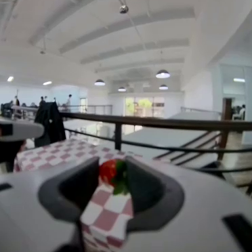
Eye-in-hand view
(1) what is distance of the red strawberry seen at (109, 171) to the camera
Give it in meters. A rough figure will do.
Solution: About 0.11 meters
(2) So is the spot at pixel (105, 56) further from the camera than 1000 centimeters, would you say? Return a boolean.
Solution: False
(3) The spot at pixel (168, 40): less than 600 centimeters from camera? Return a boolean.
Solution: True
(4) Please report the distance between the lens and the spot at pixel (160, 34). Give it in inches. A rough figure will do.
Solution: About 107 inches
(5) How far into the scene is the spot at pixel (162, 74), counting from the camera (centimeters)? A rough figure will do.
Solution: About 340 centimeters
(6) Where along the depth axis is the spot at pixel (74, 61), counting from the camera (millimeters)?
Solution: About 4274 millimeters
